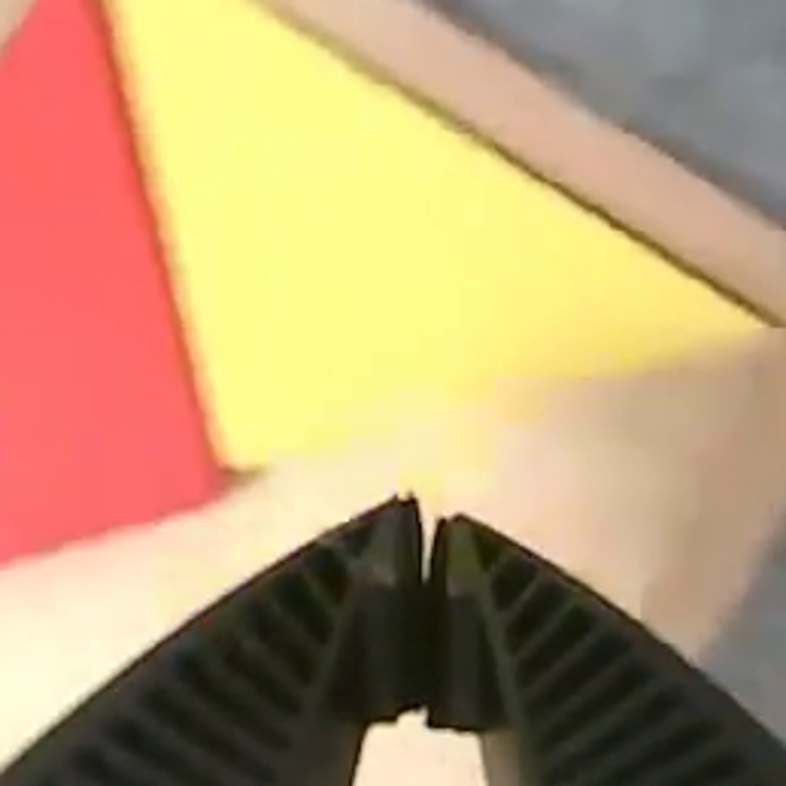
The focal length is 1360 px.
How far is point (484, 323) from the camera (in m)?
0.168
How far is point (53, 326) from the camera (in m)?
0.162
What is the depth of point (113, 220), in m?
0.162
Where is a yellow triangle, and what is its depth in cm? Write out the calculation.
Pixel: (377, 268)
Endpoints: (221, 450), (433, 114)
Apparent span = √((433 − 221)² + (450 − 114)²) = 397 px
Physical span ≈ 4.8 cm
Depth = focal length × physical span ÷ apparent span = 1360 × 4.8 ÷ 397 = 16.4 cm
